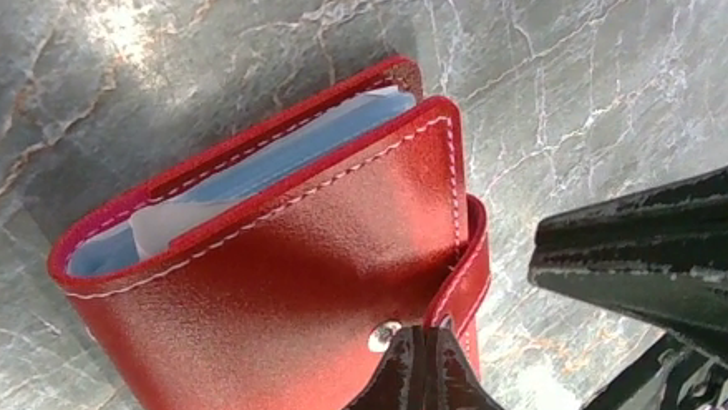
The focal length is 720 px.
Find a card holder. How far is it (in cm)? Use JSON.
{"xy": [239, 324], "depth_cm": 12.8}
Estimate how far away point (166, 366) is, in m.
0.124
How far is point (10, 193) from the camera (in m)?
0.108
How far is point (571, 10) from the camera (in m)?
0.174
